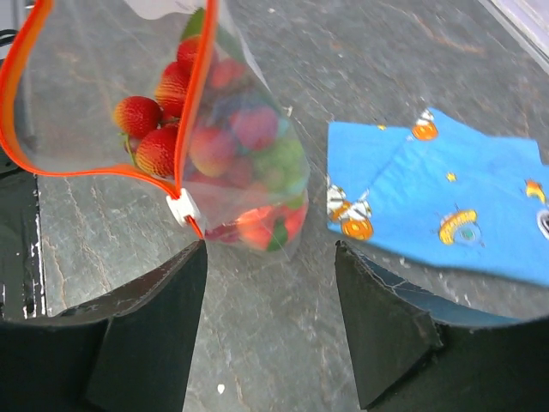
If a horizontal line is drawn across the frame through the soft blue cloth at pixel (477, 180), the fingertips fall below it.
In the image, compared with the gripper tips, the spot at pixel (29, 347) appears lower.
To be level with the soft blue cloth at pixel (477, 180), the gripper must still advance 18.5 cm.
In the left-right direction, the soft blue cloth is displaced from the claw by 23.8 cm right.
